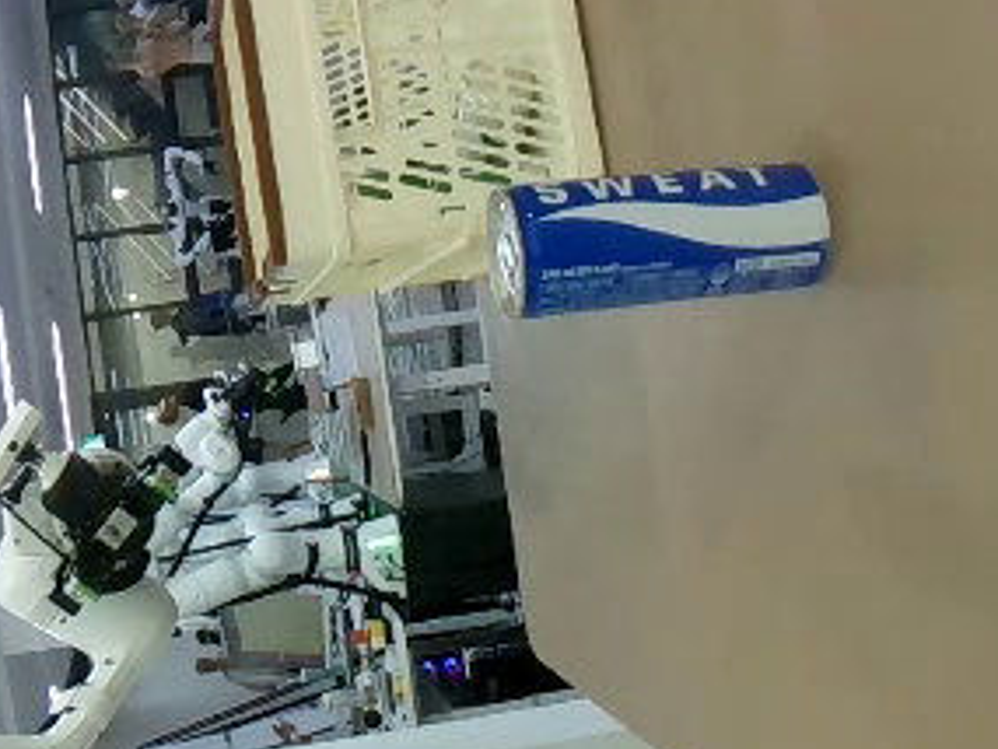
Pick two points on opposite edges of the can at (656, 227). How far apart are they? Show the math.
Physical size: about 4.8 cm
Opposite edges: (651, 178), (665, 299)
Apparent size = sqrt((665 - 651)^2 + (299 - 178)^2) = 122 px
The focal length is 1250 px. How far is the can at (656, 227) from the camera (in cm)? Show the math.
Depth = focal length * physical size / apparent size = 1250 * 4.8 / 122 = 49.2 cm
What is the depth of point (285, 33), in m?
0.680
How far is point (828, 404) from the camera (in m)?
0.502
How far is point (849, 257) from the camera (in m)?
0.461
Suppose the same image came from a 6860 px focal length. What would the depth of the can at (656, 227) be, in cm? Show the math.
Depth = focal length * physical size / apparent size = 6860 * 4.8 / 122 = 269.9 cm
